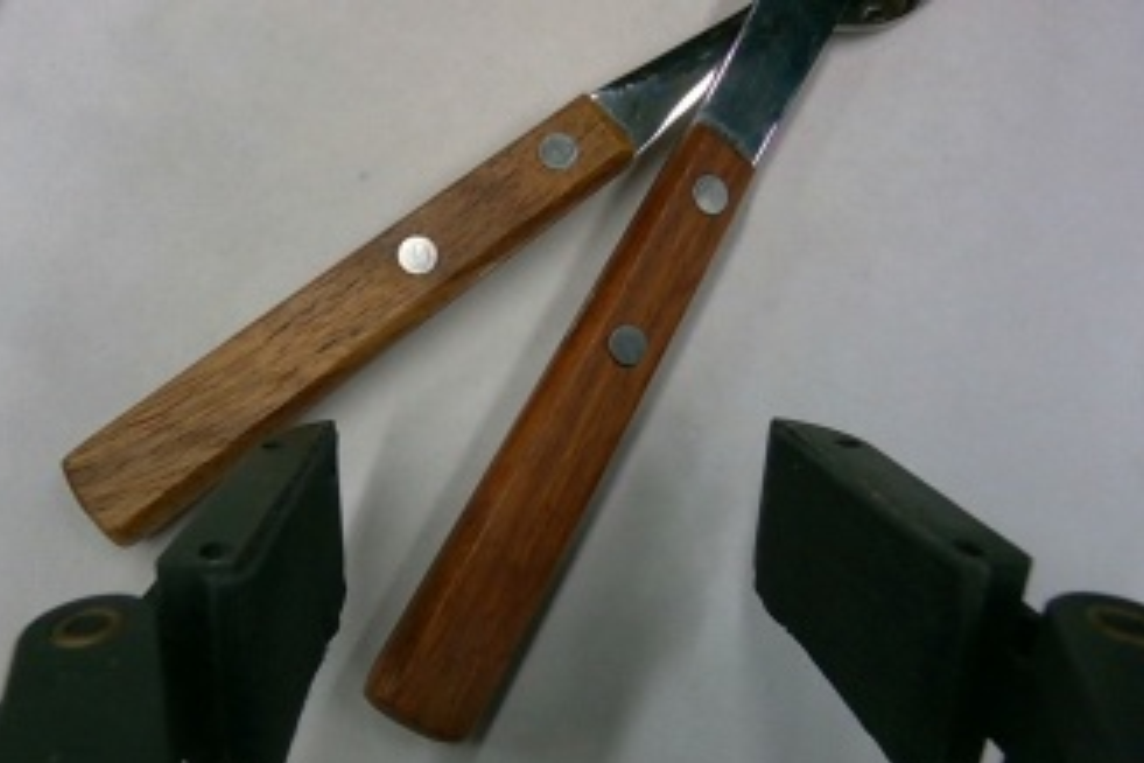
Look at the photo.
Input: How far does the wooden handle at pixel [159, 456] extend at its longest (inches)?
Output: Approx. 3.8 inches
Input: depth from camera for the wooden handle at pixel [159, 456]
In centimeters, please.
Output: Approx. 11.0 centimeters
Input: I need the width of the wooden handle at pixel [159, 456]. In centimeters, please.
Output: Approx. 1.4 centimeters
